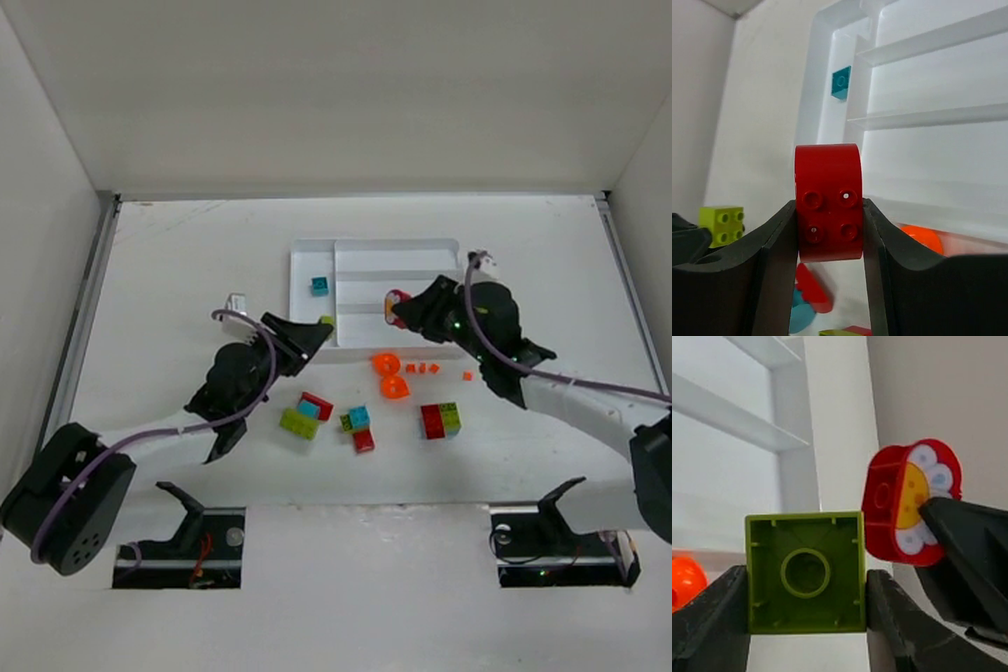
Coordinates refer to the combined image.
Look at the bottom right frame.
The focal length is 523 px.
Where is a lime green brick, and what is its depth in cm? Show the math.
Pixel: (805, 572)
Endpoints: (804, 514), (807, 633)
Span in pixels = sqrt((807 - 804)^2 + (633 - 514)^2) = 119 px
Actual span: about 3.2 cm
Depth = focal length * actual span / span in pixels = 523 * 3.2 / 119 = 14.1 cm
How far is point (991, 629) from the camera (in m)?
0.279
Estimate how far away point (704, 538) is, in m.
0.354
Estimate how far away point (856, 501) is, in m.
0.668
